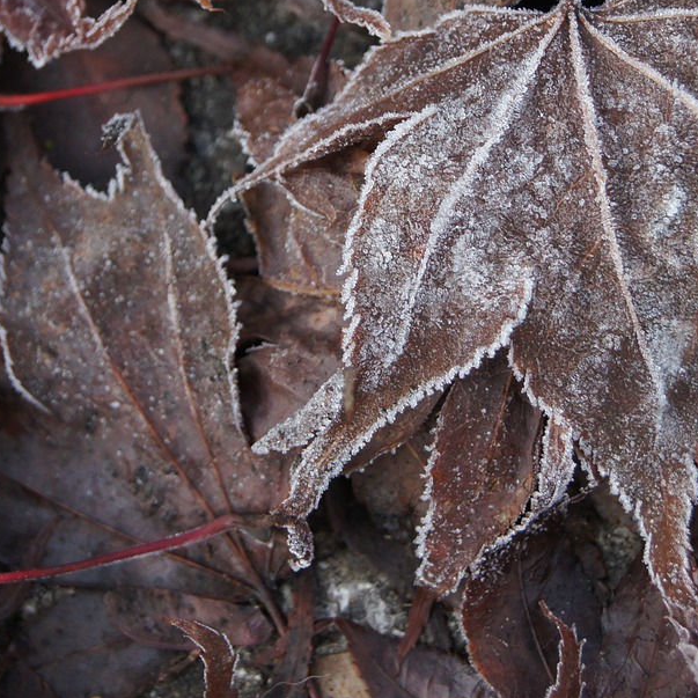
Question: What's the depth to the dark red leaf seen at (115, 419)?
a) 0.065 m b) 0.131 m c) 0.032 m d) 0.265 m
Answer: b

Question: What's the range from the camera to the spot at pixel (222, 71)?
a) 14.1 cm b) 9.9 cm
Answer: a

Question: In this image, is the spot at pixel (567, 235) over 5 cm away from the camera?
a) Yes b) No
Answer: a

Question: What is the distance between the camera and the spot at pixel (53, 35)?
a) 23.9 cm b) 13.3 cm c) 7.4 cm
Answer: b

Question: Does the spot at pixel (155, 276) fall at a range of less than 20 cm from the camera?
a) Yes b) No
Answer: a

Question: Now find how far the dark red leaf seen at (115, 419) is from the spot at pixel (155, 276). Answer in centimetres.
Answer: 1.6 cm

